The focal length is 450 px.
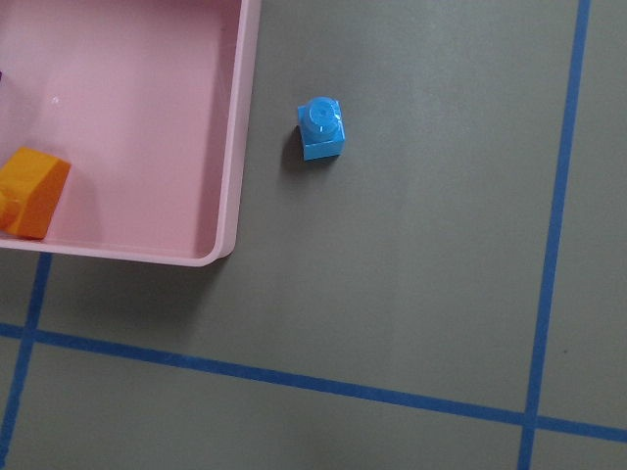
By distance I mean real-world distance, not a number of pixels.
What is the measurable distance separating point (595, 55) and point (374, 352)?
313 millimetres

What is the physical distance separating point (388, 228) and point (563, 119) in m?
0.17

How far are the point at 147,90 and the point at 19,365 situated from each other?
0.24 meters

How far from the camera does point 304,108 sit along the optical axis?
333 mm

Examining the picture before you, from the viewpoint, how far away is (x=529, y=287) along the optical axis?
361 mm

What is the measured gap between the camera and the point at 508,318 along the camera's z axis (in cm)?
35.8

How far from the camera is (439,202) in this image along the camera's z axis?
36.6 centimetres

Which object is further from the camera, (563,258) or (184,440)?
(563,258)

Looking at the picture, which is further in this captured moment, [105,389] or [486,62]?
[486,62]

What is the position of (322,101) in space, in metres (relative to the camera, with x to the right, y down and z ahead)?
(0.006, -0.092, 0.316)

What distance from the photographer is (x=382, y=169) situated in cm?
36.8

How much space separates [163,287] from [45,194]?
0.362ft

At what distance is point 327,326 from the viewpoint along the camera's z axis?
35.3 centimetres

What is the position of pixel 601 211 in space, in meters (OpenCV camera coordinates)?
(0.234, -0.018, 0.369)

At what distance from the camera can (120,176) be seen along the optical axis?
360mm

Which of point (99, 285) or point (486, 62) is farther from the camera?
point (486, 62)

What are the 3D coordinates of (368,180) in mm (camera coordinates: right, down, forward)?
(44, -43, 367)

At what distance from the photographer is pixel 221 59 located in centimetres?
37.2

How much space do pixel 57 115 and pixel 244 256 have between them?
18.9cm

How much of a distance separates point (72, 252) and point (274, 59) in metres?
0.22

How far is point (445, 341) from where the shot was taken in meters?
0.35
